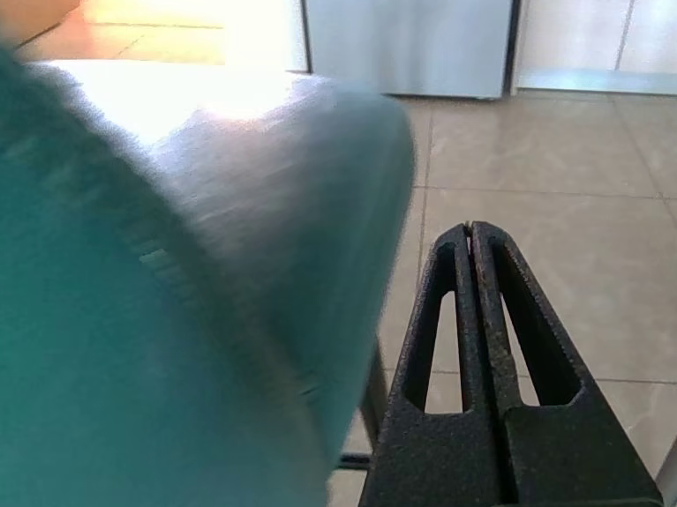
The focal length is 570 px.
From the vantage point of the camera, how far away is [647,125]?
163.6 cm

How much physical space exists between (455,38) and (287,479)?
1.709 m

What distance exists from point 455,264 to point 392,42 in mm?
1761

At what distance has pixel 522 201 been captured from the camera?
136.0 centimetres

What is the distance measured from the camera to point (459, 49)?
1.703 m

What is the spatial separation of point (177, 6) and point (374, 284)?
276.2 centimetres

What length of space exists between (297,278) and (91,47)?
2.508 metres

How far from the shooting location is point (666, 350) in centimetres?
95.3

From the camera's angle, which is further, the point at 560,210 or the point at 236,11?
the point at 236,11

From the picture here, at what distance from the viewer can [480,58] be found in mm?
1703

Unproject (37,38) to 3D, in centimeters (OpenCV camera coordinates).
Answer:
(-119.5, -87.1, 248.6)

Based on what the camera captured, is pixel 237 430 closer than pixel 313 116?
Yes

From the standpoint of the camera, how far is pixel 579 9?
1.647m

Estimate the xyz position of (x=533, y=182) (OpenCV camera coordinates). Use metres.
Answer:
(0.515, -0.186, 1.421)

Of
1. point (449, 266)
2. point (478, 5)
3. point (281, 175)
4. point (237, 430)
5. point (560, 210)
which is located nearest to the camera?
point (449, 266)

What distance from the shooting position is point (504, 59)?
1688 mm

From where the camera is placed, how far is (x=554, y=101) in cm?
179.3

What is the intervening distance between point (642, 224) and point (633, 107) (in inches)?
26.97

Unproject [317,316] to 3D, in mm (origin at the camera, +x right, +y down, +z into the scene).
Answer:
(-7, 24, 220)

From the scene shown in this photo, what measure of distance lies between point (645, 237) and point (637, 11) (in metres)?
0.845

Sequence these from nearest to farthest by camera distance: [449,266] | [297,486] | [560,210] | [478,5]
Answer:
[449,266] → [297,486] → [560,210] → [478,5]

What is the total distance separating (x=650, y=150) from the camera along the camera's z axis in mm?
1513

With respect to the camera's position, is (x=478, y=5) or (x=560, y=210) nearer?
(x=560, y=210)
